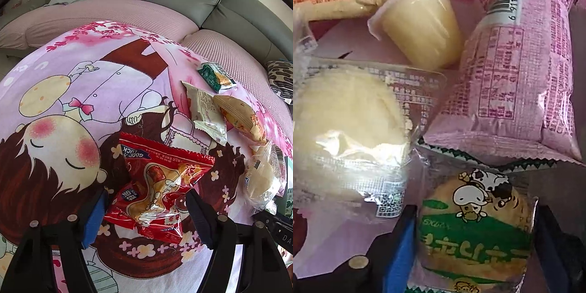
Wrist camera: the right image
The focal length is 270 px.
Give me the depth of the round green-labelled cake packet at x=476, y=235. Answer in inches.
Close to 3.9 in.
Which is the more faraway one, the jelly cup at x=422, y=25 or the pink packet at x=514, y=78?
The jelly cup.
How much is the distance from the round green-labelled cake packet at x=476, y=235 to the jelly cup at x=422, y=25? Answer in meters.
I get 0.093 m.
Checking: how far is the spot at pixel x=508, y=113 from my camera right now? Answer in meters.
The spot at pixel x=508, y=113 sits about 0.092 m away.
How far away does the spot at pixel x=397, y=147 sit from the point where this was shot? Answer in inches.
The camera is 4.2 in from the spot at pixel x=397, y=147.
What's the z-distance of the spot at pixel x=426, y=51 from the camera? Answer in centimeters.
It's roughly 11.7 cm from the lens.
